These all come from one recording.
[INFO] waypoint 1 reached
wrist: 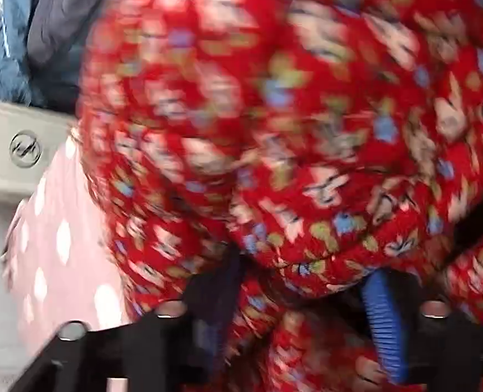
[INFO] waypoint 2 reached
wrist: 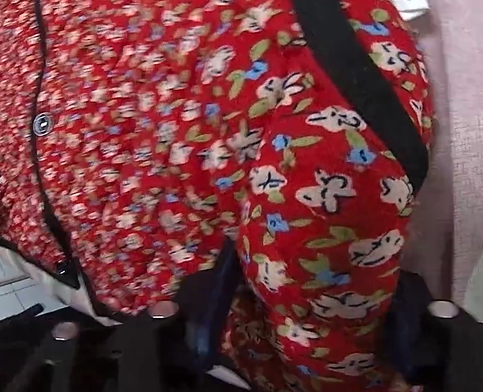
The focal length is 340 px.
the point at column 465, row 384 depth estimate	0.05 m.
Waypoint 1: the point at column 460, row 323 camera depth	0.06 m.
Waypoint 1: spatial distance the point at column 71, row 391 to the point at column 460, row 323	0.09 m.
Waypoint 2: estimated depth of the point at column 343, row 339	0.09 m.
